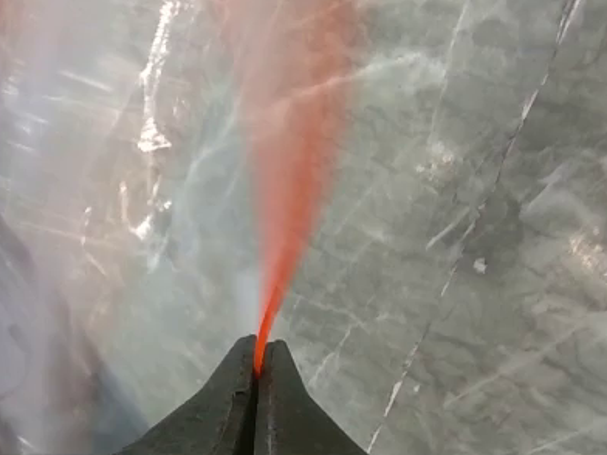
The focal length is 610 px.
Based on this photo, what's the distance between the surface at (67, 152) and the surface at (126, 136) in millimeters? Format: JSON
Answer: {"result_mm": 100}
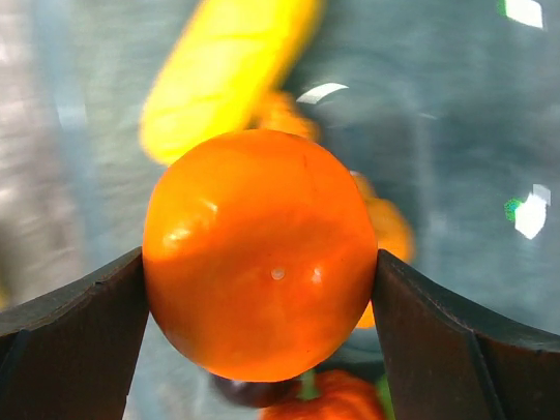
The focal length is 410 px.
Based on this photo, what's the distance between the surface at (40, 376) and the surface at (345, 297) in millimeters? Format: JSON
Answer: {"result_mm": 80}
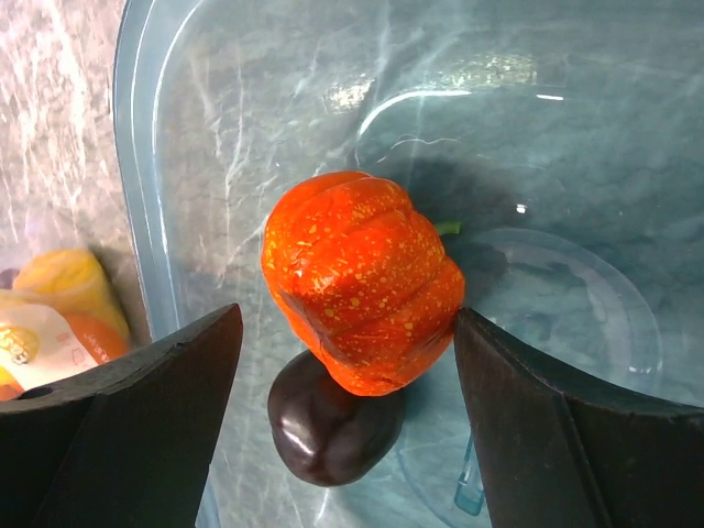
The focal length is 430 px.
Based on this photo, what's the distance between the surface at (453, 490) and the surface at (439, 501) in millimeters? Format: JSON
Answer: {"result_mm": 16}
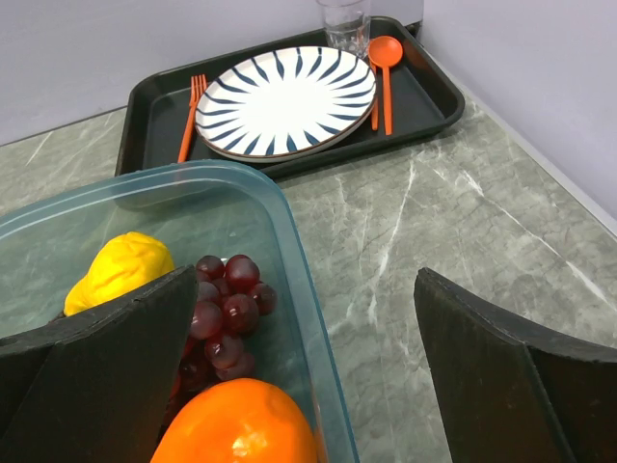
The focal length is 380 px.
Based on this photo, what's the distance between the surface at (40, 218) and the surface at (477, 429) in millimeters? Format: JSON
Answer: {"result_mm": 295}
